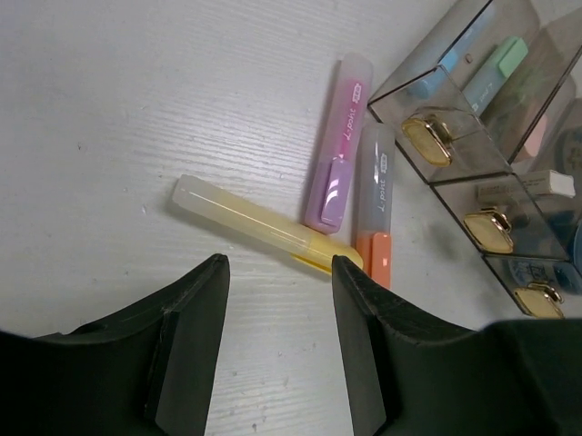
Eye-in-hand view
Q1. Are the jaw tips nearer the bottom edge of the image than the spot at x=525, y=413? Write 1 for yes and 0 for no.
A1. 0

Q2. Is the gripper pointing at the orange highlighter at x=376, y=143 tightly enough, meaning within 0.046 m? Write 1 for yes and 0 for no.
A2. 0

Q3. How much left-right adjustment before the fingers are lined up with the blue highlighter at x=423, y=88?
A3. right: 0.081 m

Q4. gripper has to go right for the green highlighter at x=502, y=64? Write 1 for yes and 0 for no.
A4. 1

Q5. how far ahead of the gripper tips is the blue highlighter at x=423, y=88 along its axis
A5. ~0.108 m

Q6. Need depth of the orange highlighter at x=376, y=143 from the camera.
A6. ~0.236 m

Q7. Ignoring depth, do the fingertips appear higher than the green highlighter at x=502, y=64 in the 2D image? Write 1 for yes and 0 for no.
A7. 0

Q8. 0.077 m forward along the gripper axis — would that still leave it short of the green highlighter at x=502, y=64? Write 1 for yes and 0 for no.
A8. 1

